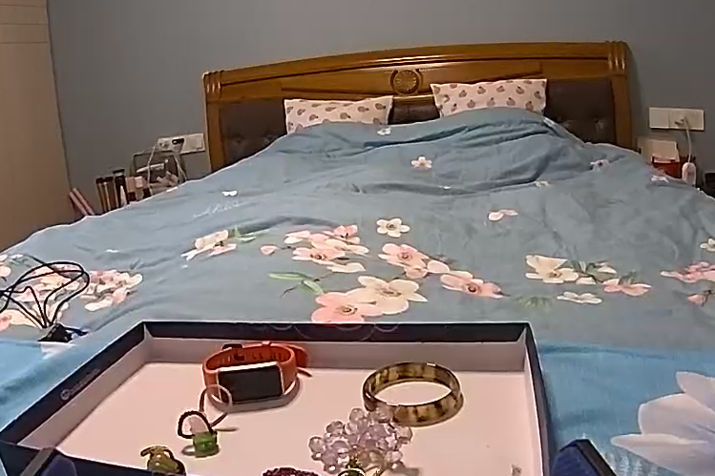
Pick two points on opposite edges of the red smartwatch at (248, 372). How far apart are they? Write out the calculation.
True size ≈ 7.0 cm
Edge pixels: (203, 377), (305, 367)
Size in the image = √((305 − 203)² + (377 − 367)²) = 102 px
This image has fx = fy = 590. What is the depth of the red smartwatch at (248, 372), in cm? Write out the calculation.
Depth = focal length × true size ÷ size in the image = 590 × 7.0 ÷ 102 = 40.5 cm
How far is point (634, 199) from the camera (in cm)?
119.8
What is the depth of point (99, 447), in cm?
34.4
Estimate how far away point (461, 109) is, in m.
2.032
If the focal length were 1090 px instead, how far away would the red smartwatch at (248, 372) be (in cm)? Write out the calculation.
Depth = focal length × true size ÷ size in the image = 1090 × 7.0 ÷ 102 = 74.8 cm
